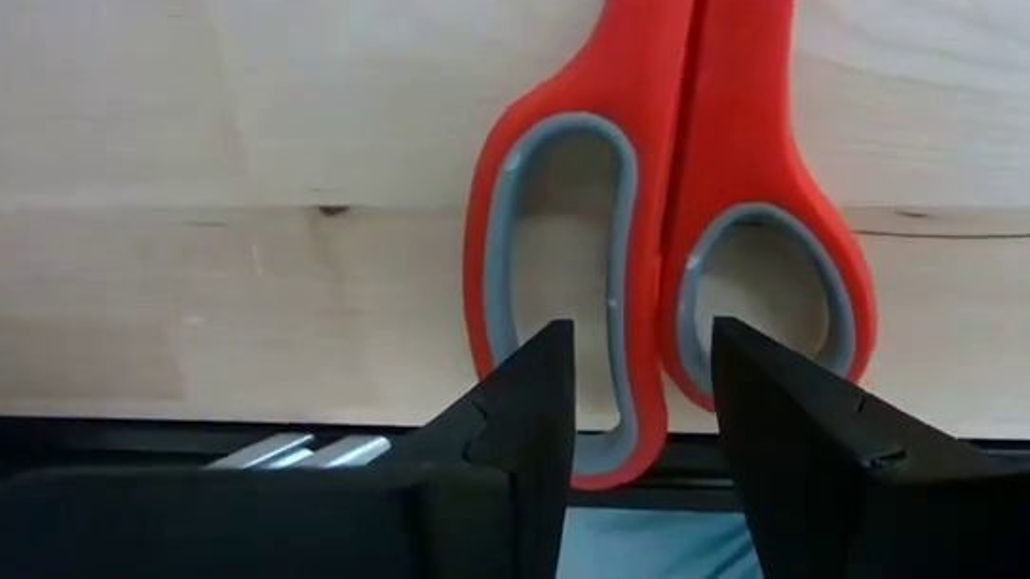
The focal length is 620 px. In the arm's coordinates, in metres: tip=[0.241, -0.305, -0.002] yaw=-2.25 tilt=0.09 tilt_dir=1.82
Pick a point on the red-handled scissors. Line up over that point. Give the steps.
Red-handled scissors: at (726, 181)
Where the gripper would land: (653, 331)
Offset right in the picture ≈ 0.012 m
Offset up in the picture ≈ 0.029 m
Picture right, in the arm's axes = (cos(yaw), sin(yaw)) = (cos(-2.25), sin(-2.25)) = (-0.628, -0.778)
Picture up, in the arm's axes = (-sin(yaw), cos(yaw)) = (0.778, -0.628)
Move = offset right × picture right + offset up × picture up = 0.012 × (-0.628, -0.778) + 0.029 × (0.778, -0.628) = (0.015, -0.028) m
Target = tip + move = (0.241, -0.305) + (0.015, -0.028) = (0.256, -0.333) m
Distance to move = √(0.015² + (-0.028)²) = 0.032 m
Lined up already (within 0.02 m)? 0.032 ≥ 0.02, so no
